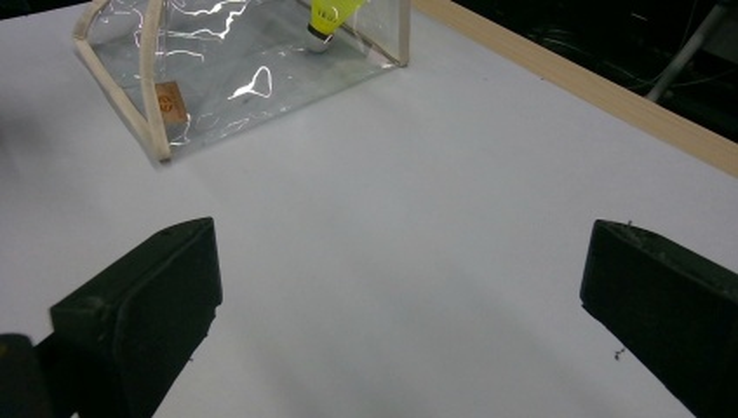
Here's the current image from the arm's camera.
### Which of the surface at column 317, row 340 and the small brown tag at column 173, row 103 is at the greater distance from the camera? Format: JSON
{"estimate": "small brown tag at column 173, row 103"}

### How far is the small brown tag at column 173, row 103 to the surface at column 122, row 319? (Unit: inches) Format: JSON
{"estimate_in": 10.7}

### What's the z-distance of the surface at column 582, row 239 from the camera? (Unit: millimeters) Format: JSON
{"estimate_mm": 259}

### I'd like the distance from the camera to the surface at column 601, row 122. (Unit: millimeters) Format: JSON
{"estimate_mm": 339}

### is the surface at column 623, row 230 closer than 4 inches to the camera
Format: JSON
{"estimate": true}

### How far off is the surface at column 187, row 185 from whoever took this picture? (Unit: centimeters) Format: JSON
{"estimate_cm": 27.1}

